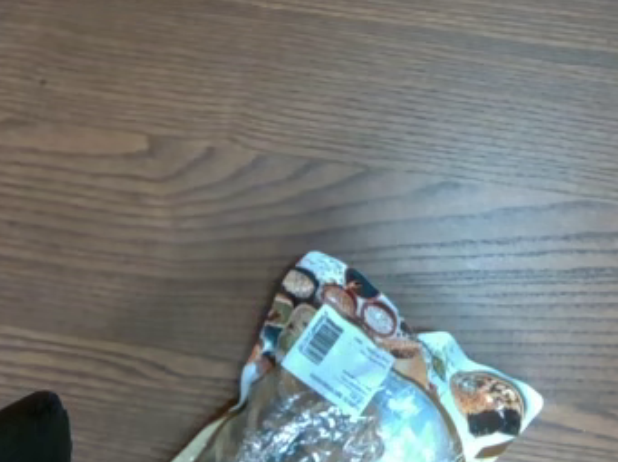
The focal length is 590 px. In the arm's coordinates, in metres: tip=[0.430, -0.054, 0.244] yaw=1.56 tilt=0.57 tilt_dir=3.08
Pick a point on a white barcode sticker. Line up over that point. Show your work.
White barcode sticker: at (334, 359)
Spot straight below the gripper: (356, 327)
Offset right in the image ≈ -0.011 m
Offset up in the image ≈ -0.016 m
Image right, in the arm's axes = (cos(yaw), sin(yaw)) = (cos(1.56), sin(1.56)) = (0.011, 1.000)
Image up, in the arm's axes = (-sin(yaw), cos(yaw)) = (-1.000, 0.011)
Move = offset right · image right + offset up · image up = -0.011 · (0.011, 1.000) + (-0.016) · (-1.000, 0.011) = (0.016, -0.011) m
Goal = tip + move = (0.430, -0.054) + (0.016, -0.011) = (0.446, -0.065) m
Distance to move = √(0.016² + (-0.011)²) = 0.019 m
Already lined up (within 0.02 m)? 0.019 < 0.02, so yes
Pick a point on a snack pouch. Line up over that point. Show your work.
Snack pouch: at (370, 424)
Spot straight below the gripper: (356, 327)
Offset right in the image ≈ 0.009 m
Offset up in the image ≈ -0.049 m
Image right, in the arm's axes = (cos(yaw), sin(yaw)) = (cos(1.56), sin(1.56)) = (0.011, 1.000)
Image up, in the arm's axes = (-sin(yaw), cos(yaw)) = (-1.000, 0.011)
Move = offset right · image right + offset up · image up = 0.009 · (0.011, 1.000) + (-0.049) · (-1.000, 0.011) = (0.049, 0.008) m
Goal = tip + move = (0.430, -0.054) + (0.049, 0.008) = (0.479, -0.046) m
Distance to move = √(0.049² + 0.008²) = 0.050 m
Already lined up (within 0.02 m)? 0.050 ≥ 0.02, so no
